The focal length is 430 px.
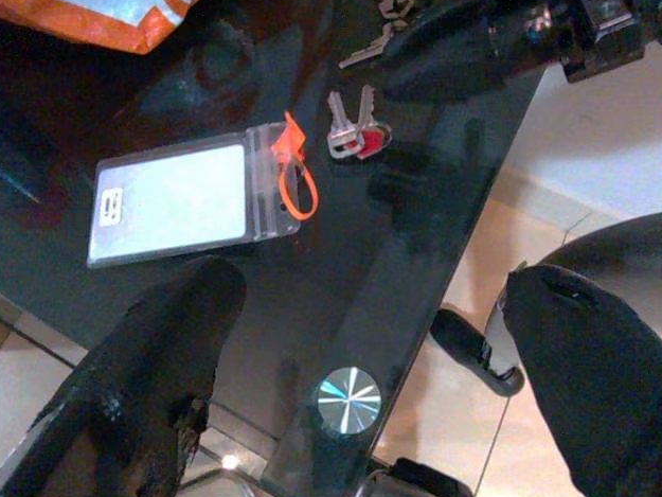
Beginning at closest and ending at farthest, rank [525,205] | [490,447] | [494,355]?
[494,355], [490,447], [525,205]

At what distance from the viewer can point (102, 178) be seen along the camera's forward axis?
237 mm

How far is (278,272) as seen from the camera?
0.754ft

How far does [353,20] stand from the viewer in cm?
28.3

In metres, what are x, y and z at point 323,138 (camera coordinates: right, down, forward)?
(-0.004, -0.065, 0.254)

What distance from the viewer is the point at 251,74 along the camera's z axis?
0.27m

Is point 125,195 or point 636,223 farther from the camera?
point 636,223

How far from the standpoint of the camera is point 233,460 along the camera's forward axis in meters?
0.21

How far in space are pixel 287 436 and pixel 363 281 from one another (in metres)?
0.09

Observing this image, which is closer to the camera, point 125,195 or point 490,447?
point 125,195

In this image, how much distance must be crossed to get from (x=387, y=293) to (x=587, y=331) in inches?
6.17

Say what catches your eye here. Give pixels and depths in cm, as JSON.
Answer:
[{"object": "card holder", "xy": [182, 200], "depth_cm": 22.4}]

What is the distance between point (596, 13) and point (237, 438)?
0.23 meters

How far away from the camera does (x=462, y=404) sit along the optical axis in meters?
0.75

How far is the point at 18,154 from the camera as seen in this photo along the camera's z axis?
253mm

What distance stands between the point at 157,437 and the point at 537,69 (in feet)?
0.58

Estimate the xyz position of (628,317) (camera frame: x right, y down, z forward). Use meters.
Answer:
(0.051, 0.012, 0.073)

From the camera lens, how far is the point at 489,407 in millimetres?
746
